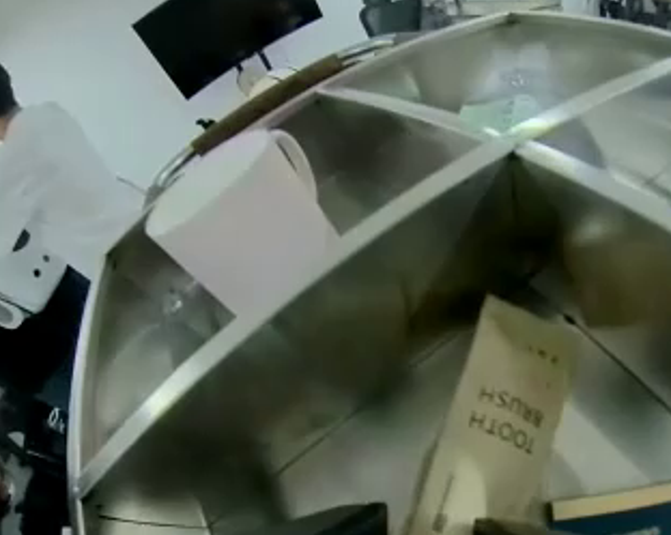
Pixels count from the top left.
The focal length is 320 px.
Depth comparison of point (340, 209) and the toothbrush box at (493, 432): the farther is point (340, 209).
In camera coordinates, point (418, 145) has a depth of 17.2 cm.
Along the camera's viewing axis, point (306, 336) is 11.3 cm out.
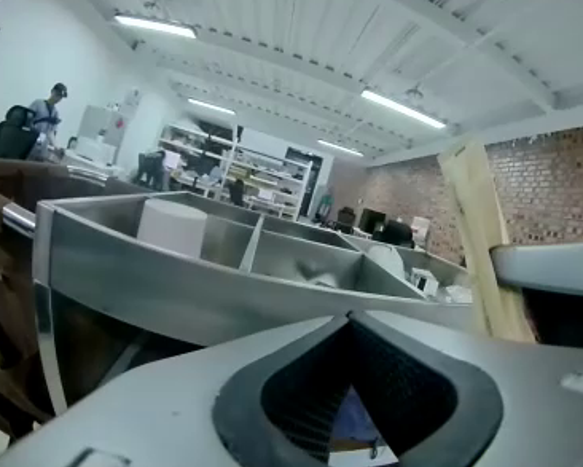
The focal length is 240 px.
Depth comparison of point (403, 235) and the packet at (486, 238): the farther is point (403, 235).
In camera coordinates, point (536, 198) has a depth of 156.6 cm.
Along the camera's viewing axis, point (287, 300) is 21.1 cm out.
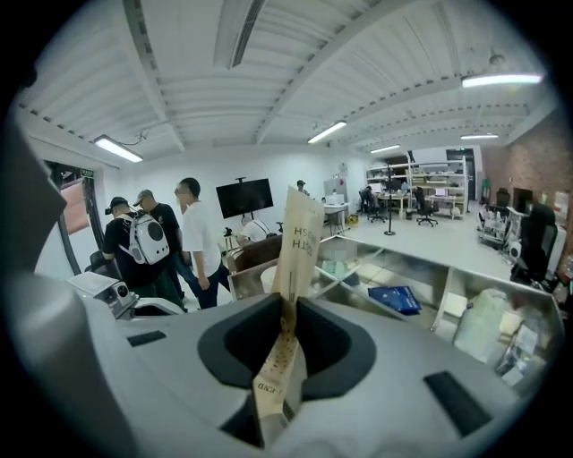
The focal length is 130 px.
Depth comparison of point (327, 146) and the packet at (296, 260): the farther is point (327, 146).
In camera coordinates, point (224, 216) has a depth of 286.3 cm.
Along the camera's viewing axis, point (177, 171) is 249.8 cm out.
